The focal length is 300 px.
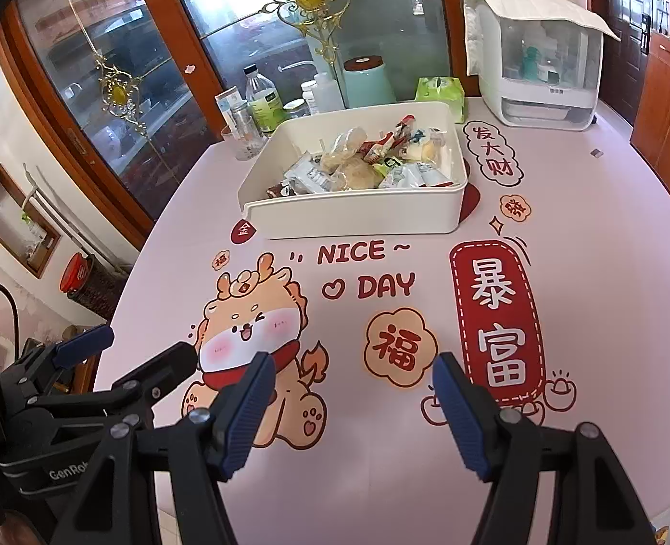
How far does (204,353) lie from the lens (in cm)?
37.3

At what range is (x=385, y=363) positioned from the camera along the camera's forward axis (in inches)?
11.86

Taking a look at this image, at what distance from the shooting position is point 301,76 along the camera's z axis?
0.631m

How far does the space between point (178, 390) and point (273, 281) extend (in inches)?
8.43

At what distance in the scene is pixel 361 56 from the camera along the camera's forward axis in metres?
0.579

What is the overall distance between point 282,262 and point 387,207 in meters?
0.174

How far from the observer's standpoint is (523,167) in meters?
0.406

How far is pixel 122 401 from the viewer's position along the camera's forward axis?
0.087 metres

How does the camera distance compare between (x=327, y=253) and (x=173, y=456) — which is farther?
(x=327, y=253)

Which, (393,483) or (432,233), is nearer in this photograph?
(393,483)

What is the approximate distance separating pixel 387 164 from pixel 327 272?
0.203 meters

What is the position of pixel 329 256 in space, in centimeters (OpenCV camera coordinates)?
(-0.8, -2.2, 40.6)

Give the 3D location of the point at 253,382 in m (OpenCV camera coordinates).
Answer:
(-0.030, 0.039, 0.097)

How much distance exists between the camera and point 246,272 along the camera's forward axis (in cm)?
43.6

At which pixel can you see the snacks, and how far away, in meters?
[357, 160], 0.417 meters

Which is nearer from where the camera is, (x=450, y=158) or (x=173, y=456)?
(x=173, y=456)

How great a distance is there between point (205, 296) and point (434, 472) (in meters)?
0.395

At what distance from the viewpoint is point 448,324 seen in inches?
12.00
